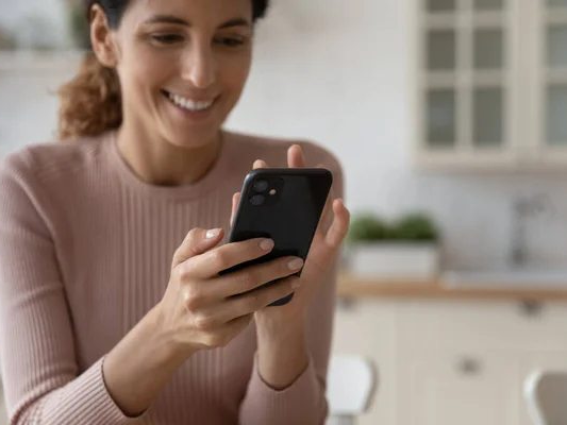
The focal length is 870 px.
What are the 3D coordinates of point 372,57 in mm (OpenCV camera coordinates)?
(345, -597, 3346)

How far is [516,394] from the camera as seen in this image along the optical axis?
2.75 metres

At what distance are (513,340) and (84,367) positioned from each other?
1860 millimetres

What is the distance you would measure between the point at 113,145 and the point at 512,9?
6.82 feet

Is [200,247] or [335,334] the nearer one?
[200,247]

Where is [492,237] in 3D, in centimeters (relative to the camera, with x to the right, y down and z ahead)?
(80, 10, 334)

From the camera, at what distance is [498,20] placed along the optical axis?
119 inches

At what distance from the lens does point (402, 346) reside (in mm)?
2782

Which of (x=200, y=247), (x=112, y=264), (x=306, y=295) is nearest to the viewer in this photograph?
(x=200, y=247)

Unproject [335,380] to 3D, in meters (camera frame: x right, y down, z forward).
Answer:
(0.10, 0.32, 1.62)

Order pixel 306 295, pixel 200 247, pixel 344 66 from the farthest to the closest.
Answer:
1. pixel 344 66
2. pixel 306 295
3. pixel 200 247

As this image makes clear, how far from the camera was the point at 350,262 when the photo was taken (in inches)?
125

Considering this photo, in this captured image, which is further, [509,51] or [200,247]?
[509,51]

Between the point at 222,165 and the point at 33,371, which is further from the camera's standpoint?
the point at 222,165

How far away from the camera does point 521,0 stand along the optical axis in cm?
297

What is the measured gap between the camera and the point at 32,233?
3.85 feet

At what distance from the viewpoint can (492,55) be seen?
304 centimetres

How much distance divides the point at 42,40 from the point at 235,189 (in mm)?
2327

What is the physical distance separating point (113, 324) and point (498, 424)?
1889mm

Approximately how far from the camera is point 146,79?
110 cm

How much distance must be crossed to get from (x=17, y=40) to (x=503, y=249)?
205 centimetres

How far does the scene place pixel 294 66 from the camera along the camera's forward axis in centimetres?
336

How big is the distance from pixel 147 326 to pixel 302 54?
2537 millimetres
